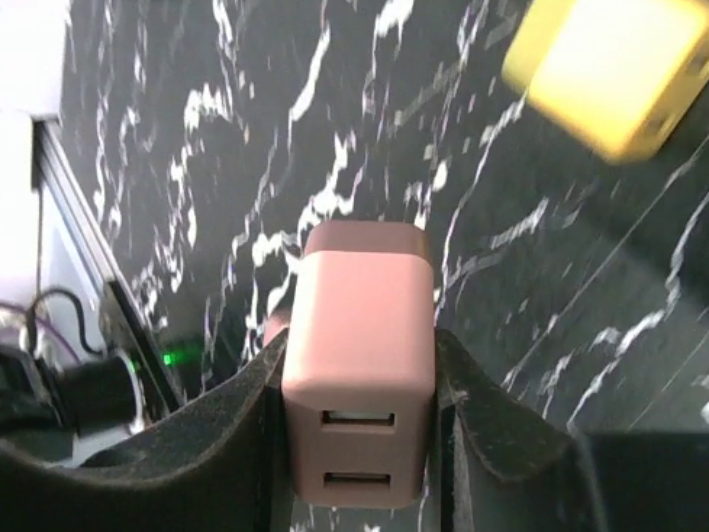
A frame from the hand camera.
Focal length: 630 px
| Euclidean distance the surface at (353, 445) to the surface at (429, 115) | 6 in. |
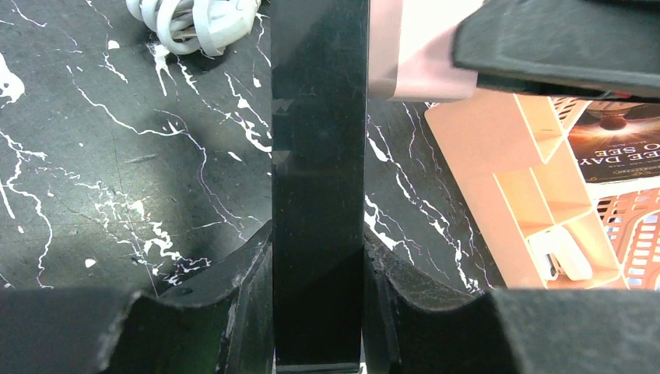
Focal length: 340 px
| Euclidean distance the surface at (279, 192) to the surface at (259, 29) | 8 in. |
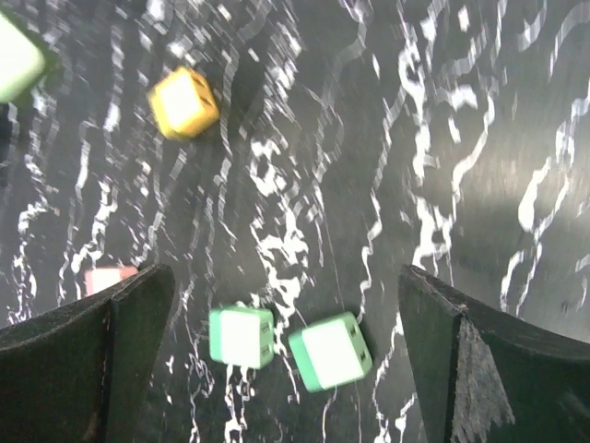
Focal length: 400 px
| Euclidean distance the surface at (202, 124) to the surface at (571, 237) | 11 in. |
